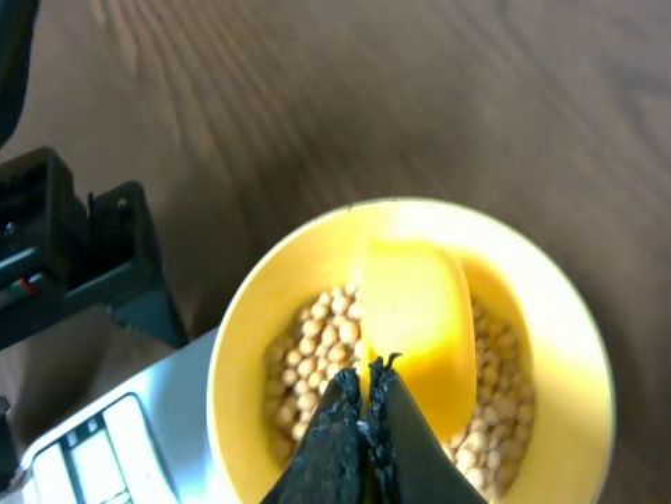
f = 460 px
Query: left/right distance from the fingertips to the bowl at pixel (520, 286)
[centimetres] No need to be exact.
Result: From here, 6 cm to the right.
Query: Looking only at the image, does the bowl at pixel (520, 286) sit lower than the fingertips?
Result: No.
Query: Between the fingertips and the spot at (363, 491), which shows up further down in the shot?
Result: The spot at (363, 491) is further down in the shot.
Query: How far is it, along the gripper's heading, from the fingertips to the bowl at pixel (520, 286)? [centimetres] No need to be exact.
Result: 6 cm forward.
